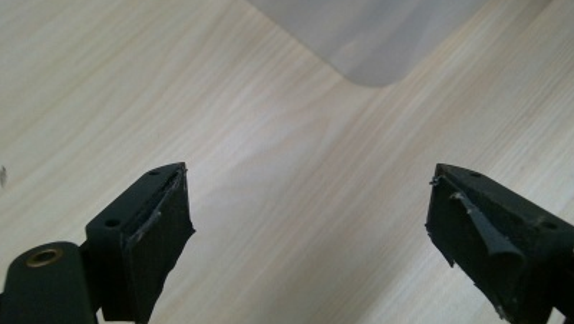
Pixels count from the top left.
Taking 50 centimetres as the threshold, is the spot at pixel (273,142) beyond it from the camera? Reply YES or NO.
NO
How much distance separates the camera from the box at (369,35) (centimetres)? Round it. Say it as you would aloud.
twenty-two centimetres
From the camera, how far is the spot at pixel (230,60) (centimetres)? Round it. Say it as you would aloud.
twenty-three centimetres
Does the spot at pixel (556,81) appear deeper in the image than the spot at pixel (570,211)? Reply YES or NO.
YES
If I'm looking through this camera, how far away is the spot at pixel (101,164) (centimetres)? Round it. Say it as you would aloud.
twenty-one centimetres
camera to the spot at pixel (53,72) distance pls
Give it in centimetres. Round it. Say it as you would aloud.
twenty-five centimetres
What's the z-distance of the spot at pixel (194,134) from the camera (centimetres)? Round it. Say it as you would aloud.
twenty-one centimetres
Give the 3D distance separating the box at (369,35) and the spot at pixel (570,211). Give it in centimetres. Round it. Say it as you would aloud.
sixteen centimetres
